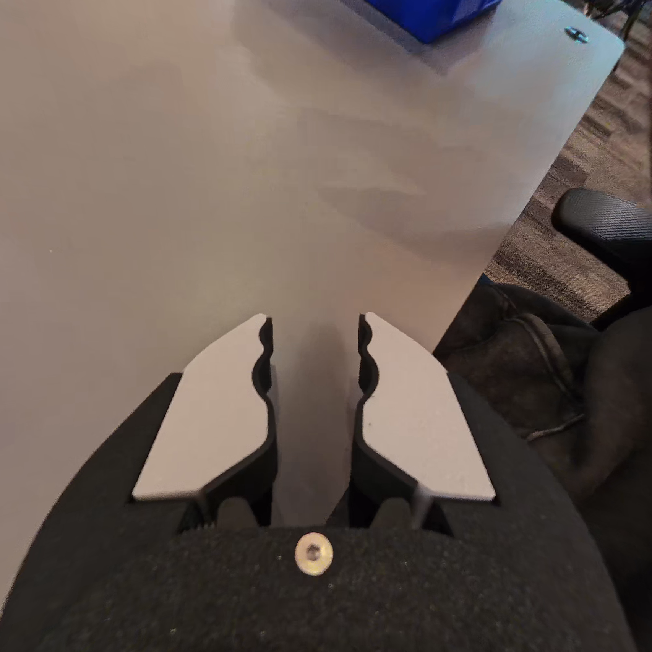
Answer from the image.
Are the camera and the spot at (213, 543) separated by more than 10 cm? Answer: no
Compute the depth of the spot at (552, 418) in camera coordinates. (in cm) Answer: 25.5 cm
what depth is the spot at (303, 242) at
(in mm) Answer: 203 mm
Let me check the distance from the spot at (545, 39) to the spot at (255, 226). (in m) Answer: 0.486 m
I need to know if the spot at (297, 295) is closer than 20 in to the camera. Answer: yes
